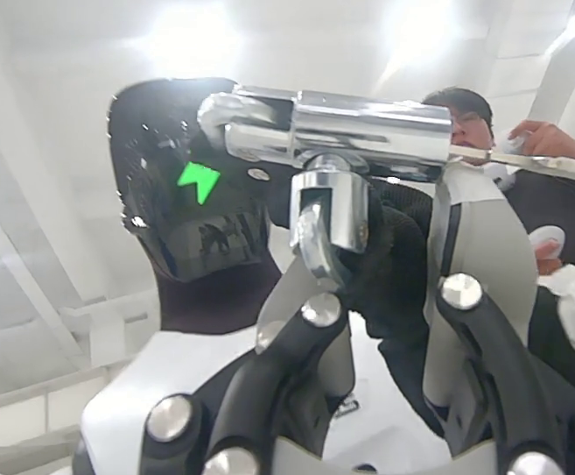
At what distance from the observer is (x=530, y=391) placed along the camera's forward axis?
0.061m

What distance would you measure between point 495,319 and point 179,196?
390 mm

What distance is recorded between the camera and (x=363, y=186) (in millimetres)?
87

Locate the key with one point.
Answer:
(550, 163)

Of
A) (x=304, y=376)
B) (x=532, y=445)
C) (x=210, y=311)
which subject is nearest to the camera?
(x=532, y=445)

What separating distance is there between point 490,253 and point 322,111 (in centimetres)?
4.7

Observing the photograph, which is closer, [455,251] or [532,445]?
[532,445]

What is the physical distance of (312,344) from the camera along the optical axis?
8.0 centimetres

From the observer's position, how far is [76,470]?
343 millimetres

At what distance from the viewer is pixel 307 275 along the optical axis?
0.096m

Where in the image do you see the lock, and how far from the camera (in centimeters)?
(347, 126), 8.6 centimeters

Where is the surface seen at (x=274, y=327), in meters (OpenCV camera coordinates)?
(-0.002, 0.018, 0.087)

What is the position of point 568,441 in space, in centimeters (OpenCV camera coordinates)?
(4.5, 3.3, 6.2)

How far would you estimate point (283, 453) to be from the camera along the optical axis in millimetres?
67

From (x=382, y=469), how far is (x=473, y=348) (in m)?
0.274

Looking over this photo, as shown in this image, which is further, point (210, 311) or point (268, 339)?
point (210, 311)

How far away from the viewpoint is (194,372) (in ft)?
1.168

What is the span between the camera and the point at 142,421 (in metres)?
0.334
